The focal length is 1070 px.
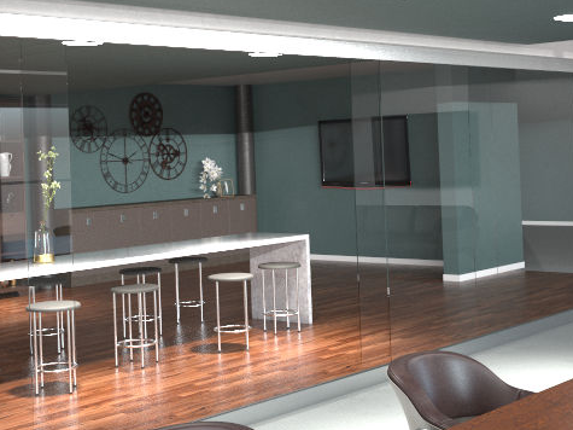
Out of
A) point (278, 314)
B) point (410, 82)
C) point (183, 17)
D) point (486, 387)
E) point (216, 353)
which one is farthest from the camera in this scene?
point (278, 314)

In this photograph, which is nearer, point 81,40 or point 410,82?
point 81,40

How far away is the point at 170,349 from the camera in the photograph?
7.59 meters

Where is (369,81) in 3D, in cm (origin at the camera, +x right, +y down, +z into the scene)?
(49, -78, 624)

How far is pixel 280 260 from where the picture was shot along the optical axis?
8633 millimetres

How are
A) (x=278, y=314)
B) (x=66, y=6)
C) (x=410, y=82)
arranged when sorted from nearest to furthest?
1. (x=66, y=6)
2. (x=410, y=82)
3. (x=278, y=314)

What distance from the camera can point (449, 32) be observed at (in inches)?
250

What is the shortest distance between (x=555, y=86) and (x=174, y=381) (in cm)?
362

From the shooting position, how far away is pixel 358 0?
15.8 ft

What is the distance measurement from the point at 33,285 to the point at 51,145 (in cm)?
59

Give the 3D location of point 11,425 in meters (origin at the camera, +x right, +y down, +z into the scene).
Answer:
(-1.12, 0.85, 4.39)

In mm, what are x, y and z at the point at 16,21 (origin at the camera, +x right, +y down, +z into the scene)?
(-1115, -797, 4340)

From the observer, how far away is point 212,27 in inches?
201

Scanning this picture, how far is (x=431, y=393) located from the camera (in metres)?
3.13

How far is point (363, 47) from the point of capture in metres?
6.15

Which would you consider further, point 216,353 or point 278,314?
point 278,314

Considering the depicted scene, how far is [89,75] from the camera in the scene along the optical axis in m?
8.60

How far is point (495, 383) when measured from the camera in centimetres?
317

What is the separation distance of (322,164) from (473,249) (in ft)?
19.8

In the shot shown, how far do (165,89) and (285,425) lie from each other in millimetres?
8049

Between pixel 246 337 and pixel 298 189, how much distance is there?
6.12m

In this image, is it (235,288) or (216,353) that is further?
(235,288)

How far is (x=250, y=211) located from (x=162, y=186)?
1237 millimetres
